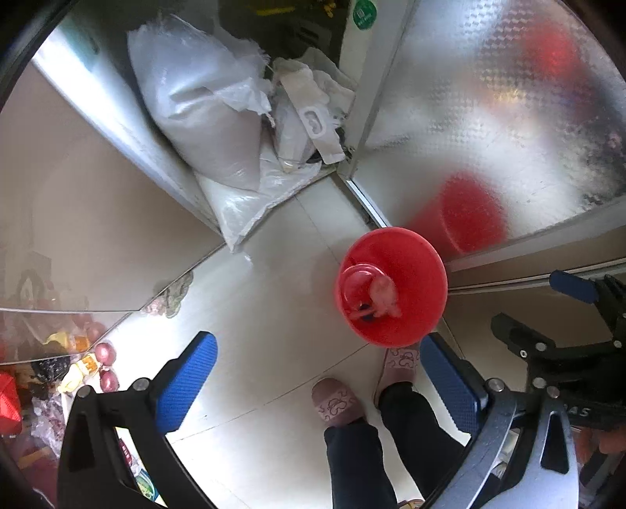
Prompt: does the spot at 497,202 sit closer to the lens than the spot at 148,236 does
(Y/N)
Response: Y

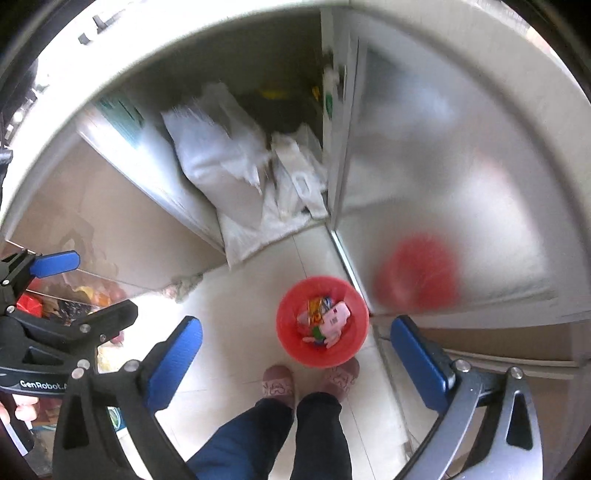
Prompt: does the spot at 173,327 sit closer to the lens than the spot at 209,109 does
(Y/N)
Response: N

